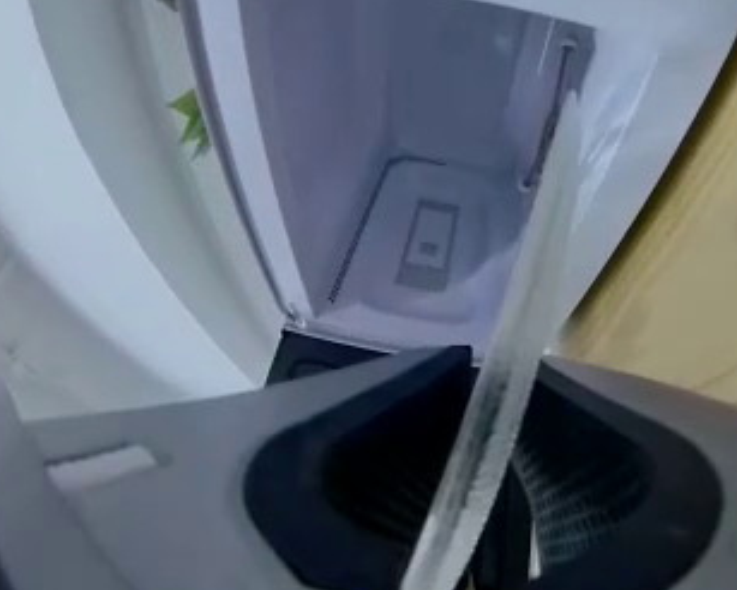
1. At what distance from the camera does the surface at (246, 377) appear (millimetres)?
approximately 1540 mm
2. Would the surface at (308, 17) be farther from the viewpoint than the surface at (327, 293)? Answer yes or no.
no
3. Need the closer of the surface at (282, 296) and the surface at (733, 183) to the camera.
the surface at (733, 183)
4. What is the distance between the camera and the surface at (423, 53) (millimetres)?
approximately 347 mm
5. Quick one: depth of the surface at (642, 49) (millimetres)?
approximately 92 mm
